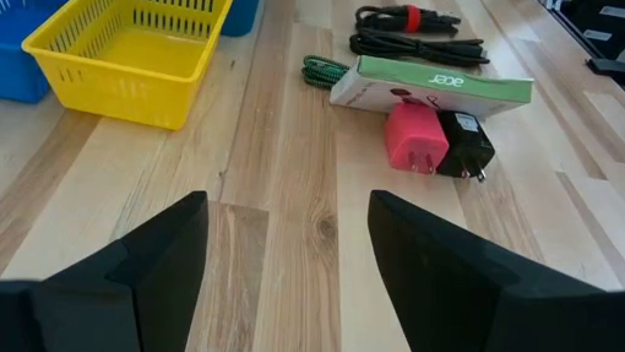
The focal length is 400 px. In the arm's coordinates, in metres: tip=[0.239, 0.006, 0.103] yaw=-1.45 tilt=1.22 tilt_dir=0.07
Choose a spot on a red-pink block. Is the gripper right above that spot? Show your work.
Red-pink block: pixel (413, 139)
Spot straight below the gripper: below the picture
Gap right in the picture: about 0.108 m
Gap up in the picture: about 0.135 m
Picture right, in the arm's axes = (cos(yaw), sin(yaw)) = (cos(-1.45), sin(-1.45)) = (0.121, -0.993)
Picture up, in the arm's axes = (-sin(yaw), cos(yaw)) = (0.993, 0.121)
Move = gap right * picture right + gap up * picture up = 0.108 * (0.121, -0.993) + 0.135 * (0.993, 0.121) = (0.147, -0.091) m
Goal = tip + move = (0.239, 0.006) + (0.147, -0.091) = (0.386, -0.085) m
Distance to move = sqrt(0.147^2 + (-0.091)^2) = 0.173 m
Lined up (within 0.02 m)? 0.173 >= 0.02, so no
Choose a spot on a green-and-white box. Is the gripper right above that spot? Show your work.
Green-and-white box: pixel (431, 85)
Spot straight below the gripper: below the picture
Gap right in the picture: about 0.111 m
Gap up in the picture: about 0.149 m
Picture right, in the arm's axes = (cos(yaw), sin(yaw)) = (cos(-1.45), sin(-1.45)) = (0.121, -0.993)
Picture up, in the arm's axes = (-sin(yaw), cos(yaw)) = (0.993, 0.121)
Move = gap right * picture right + gap up * picture up = 0.111 * (0.121, -0.993) + 0.149 * (0.993, 0.121) = (0.161, -0.092) m
Goal = tip + move = (0.239, 0.006) + (0.161, -0.092) = (0.400, -0.086) m
Distance to move = sqrt(0.161^2 + (-0.092)^2) = 0.185 m
Lined up (within 0.02 m)? 0.185 >= 0.02, so no
